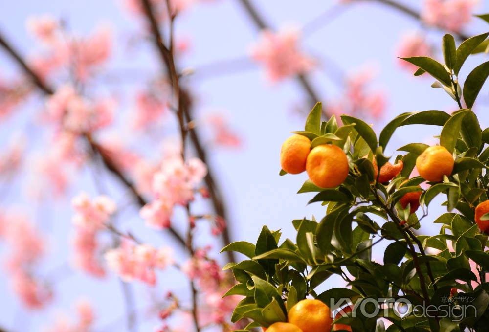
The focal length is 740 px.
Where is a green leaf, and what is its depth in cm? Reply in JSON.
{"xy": [431, 68], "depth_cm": 65.9}
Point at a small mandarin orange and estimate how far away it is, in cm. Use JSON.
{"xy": [327, 166], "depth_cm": 57.0}
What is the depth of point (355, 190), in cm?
60.1
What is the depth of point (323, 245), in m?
0.592
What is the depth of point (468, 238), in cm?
62.4
